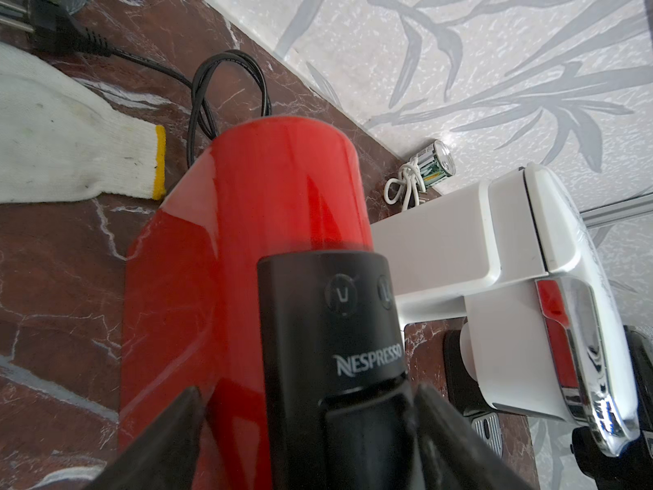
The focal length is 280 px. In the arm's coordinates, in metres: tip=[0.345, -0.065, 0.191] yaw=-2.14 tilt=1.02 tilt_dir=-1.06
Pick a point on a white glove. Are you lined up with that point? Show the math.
White glove: at (23, 140)
Going straight down, the gripper lands at: (308, 399)
Offset right in the picture ≈ -0.133 m
Offset up in the picture ≈ 0.155 m
Picture right, in the arm's axes = (cos(yaw), sin(yaw)) = (cos(-2.14), sin(-2.14)) = (-0.539, -0.842)
Picture up, in the arm's axes = (-sin(yaw), cos(yaw)) = (0.842, -0.539)
Move = offset right · picture right + offset up · picture up = -0.133 · (-0.539, -0.842) + 0.155 · (0.842, -0.539) = (0.202, 0.028) m
New position = tip + move = (0.345, -0.065) + (0.202, 0.028) = (0.547, -0.037) m
Length of the move = √(0.202² + 0.028²) = 0.204 m
Lined up (within 0.02 m)? 0.204 ≥ 0.02, so no
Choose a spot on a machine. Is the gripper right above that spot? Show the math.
Machine: at (278, 178)
Going straight down, the gripper lands at: (308, 399)
Offset right in the picture ≈ -0.027 m
Offset up in the picture ≈ 0.064 m
Picture right, in the arm's axes = (cos(yaw), sin(yaw)) = (cos(-2.14), sin(-2.14)) = (-0.539, -0.842)
Picture up, in the arm's axes = (-sin(yaw), cos(yaw)) = (0.842, -0.539)
Move = offset right · picture right + offset up · picture up = -0.027 · (-0.539, -0.842) + 0.064 · (0.842, -0.539) = (0.068, -0.012) m
New position = tip + move = (0.345, -0.065) + (0.068, -0.012) = (0.413, -0.077) m
Length of the move = √(0.068² + (-0.012)²) = 0.069 m
Lined up (within 0.02 m)? 0.069 ≥ 0.02, so no
